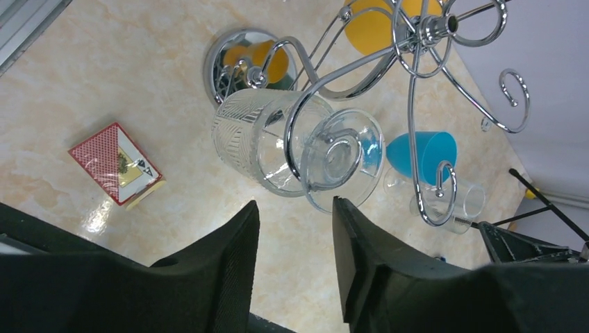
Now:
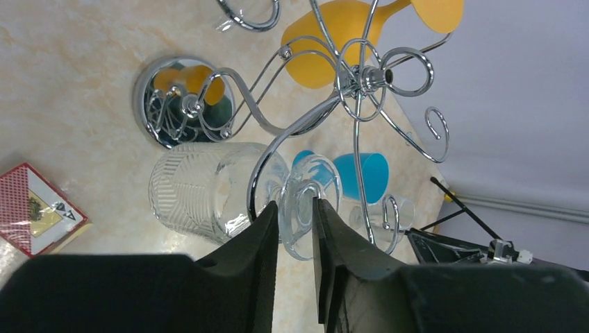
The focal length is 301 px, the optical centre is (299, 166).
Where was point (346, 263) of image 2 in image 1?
on the gripper
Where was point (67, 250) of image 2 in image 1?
[145, 202]
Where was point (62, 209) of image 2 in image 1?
[143, 165]
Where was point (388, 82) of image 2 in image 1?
[452, 31]
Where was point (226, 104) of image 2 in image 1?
[288, 82]
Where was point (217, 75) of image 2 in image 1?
[280, 45]
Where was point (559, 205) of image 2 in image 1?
out of view
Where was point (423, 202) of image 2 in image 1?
[498, 196]
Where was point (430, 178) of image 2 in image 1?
[510, 170]
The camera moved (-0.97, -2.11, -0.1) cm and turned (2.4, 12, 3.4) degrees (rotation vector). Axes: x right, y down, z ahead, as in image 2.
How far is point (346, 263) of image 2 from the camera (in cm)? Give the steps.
Same point in image 1: it moves with the camera, so can't triangulate
Depth ≈ 7.3 cm
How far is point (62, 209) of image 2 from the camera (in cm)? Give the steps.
Same point in image 1: (143, 165)
Lens distortion: small
Corrected for the turn = (143, 165) rotated by (-2.4, -12, -3.4) degrees = (52, 191)
Disparity in y = 191 - 209 = -18 px
Pixels from centre = 191 - 166 = 25 px
Depth = (focal length * move down - pixels from centre * move ahead) / disparity = (301 * (-2.11) - 25 * (-0.1)) / (-18) = (-635.11 - (-2.5)) / (-18) = -632.61 / (-18) = 35.1 cm
